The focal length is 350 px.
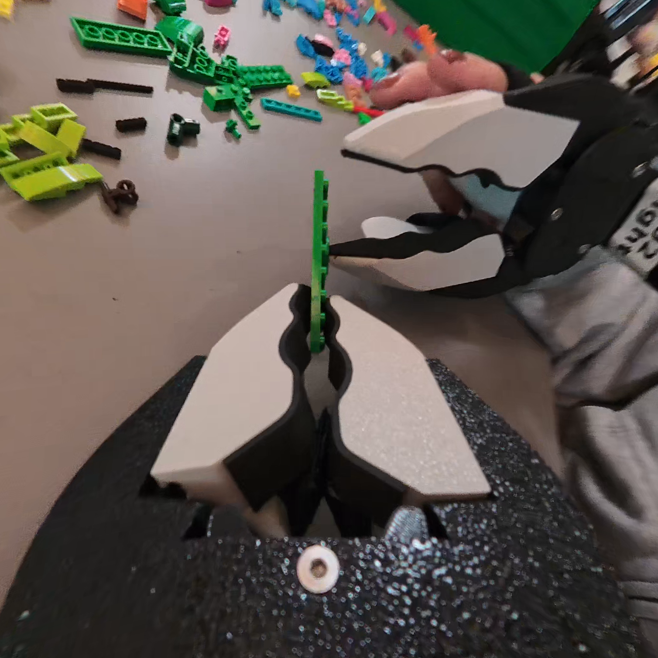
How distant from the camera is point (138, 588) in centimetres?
4.6

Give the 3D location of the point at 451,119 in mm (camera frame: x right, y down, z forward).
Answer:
(41, -72, 121)

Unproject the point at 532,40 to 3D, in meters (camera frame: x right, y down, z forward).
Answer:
(0.260, -0.372, 0.458)

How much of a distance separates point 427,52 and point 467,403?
0.52 m

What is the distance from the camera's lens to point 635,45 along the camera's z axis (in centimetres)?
309.1

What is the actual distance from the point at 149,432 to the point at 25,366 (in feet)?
0.26

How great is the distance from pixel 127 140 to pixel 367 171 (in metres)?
0.16

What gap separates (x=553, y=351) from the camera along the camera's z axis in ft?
0.99

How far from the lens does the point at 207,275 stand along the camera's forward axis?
0.16 meters

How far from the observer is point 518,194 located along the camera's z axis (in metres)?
0.17

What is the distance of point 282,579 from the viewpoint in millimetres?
49

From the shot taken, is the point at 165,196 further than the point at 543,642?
Yes

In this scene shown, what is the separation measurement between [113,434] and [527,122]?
163mm

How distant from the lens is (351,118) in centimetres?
28.7

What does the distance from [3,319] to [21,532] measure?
2.70 inches

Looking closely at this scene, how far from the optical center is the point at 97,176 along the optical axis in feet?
0.49

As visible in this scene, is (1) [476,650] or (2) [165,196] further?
(2) [165,196]

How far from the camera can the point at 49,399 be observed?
11.4cm

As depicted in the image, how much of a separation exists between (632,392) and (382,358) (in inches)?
12.57

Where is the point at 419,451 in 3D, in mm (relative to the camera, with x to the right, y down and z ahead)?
(18, 24, 71)
